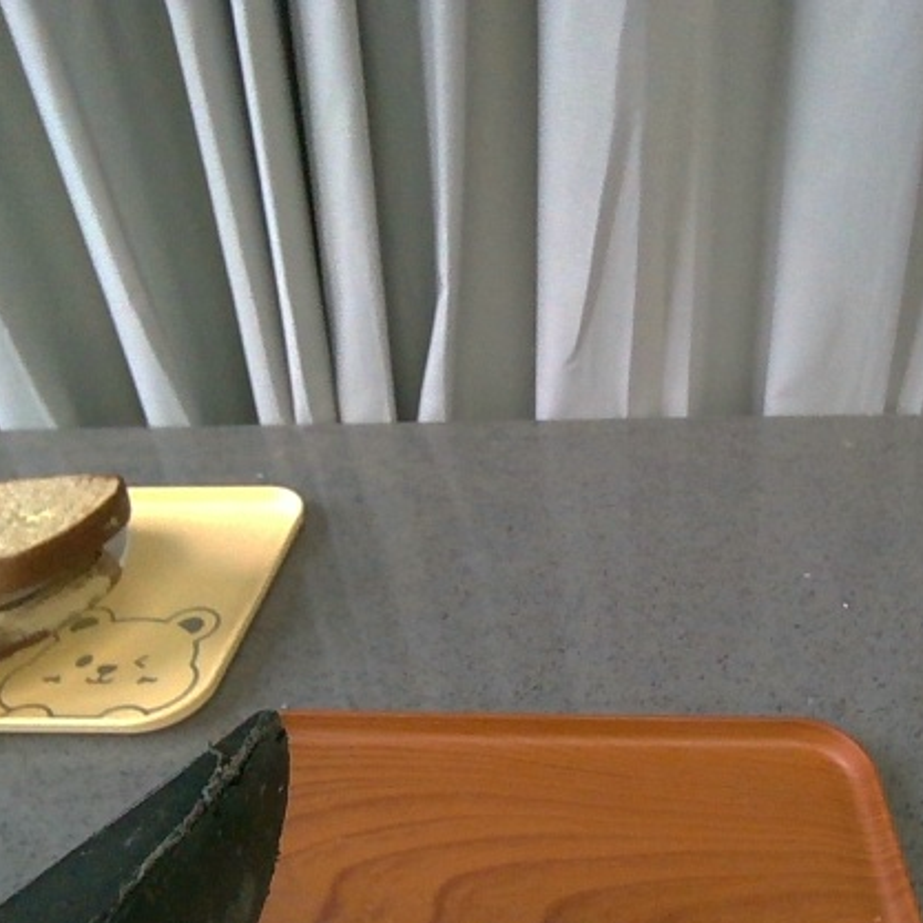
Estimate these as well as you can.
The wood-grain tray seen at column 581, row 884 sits 359 mm from the camera.
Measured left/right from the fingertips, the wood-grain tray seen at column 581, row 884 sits 9 mm to the left.
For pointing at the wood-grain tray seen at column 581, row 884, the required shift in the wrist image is down.
